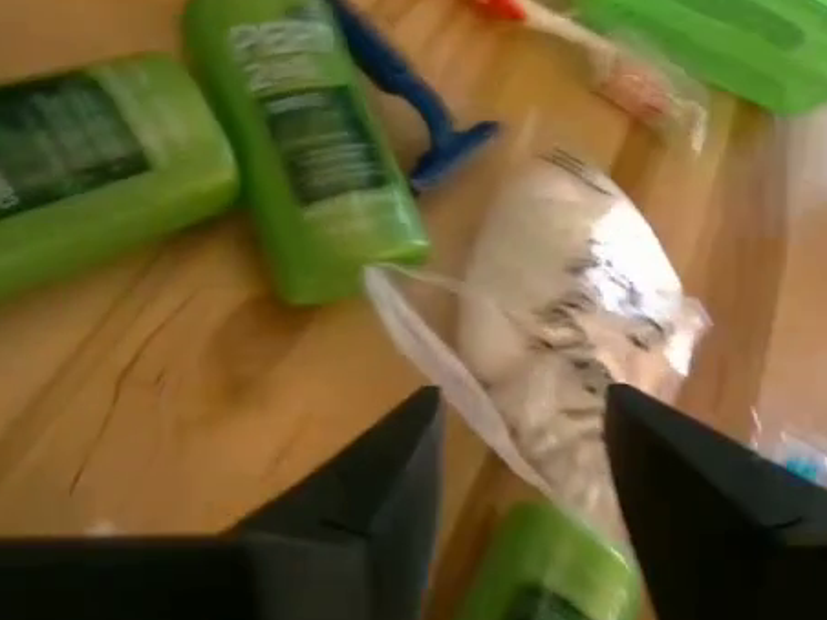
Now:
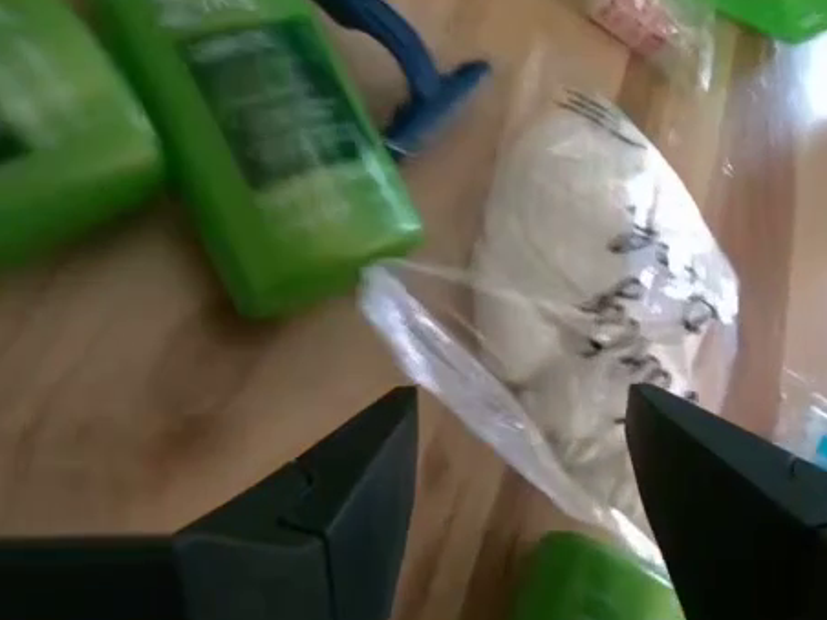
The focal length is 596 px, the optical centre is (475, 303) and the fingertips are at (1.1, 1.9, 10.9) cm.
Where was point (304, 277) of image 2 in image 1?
[333, 273]
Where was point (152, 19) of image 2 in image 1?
[242, 83]
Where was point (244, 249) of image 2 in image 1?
[290, 248]
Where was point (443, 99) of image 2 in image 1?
[455, 150]
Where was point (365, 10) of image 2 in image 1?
[402, 80]
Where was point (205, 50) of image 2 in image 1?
[276, 105]
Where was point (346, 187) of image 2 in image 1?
[370, 209]
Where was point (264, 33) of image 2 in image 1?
[319, 95]
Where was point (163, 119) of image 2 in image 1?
[242, 152]
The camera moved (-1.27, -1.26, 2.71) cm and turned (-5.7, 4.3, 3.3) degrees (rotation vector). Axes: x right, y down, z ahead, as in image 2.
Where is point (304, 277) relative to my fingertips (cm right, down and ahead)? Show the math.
Match in image 1: (333, 273)
Lens distortion: small
Corrected for the turn = (333, 273) rotated by (5.7, -4.3, -3.3) degrees = (280, 222)
Disparity in y = 222 − 277 = -55 px
Pixels from centre = 222 − 303 = -81 px
Depth = (focal length × move down − pixels from centre × move ahead) ÷ disparity = (596 × (-1.26) − (-81) × 2.71) ÷ (-55) = (-750.96 − (-219.51)) ÷ (-55) = -531.45 ÷ (-55) = 9.7 cm
Right of the camera = (x − centre x) × depth ÷ focal length = (304 − 475) × 9.7 ÷ 596 = -2.8 cm
Down from the camera = (y − centre y) × depth ÷ focal length = (277 − 303) × 9.7 ÷ 596 = -0.4 cm
From the fingertips = (right, down, depth) − fingertips = (-2.8, -0.4, 9.7) − (1.1, 1.9, 10.9) = (-3.9, -2.3, -1.2) cm
Between the fingers? no
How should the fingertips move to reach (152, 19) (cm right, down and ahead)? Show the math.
Match in image 1: (242, 83)
Lens distortion: small
Corrected for the turn = (242, 83) rotated by (5.7, -4.3, -3.3) degrees = (162, 20)
Disparity in x = 162 − 152 = 10 px
Pixels from centre = 162 − 475 = -313 px
Depth = (focal length × move right − pixels from centre × move ahead) ÷ disparity = (596 × (-1.27) − (-313) × 2.71) ÷ 10 = (-756.92 − (-848.23)) ÷ 10 = 91.31 ÷ 10 = 9.1 cm
Right of the camera = (x − centre x) × depth ÷ focal length = (152 − 475) × 9.1 ÷ 596 = -4.9 cm
Down from the camera = (y − centre y) × depth ÷ focal length = (19 − 303) × 9.1 ÷ 596 = -4.3 cm
From the fingertips = (right, down, depth) − fingertips = (-4.9, -4.3, 9.1) − (1.1, 1.9, 10.9) = (-6.0, -6.2, -1.8) cm
Between the fingers? no
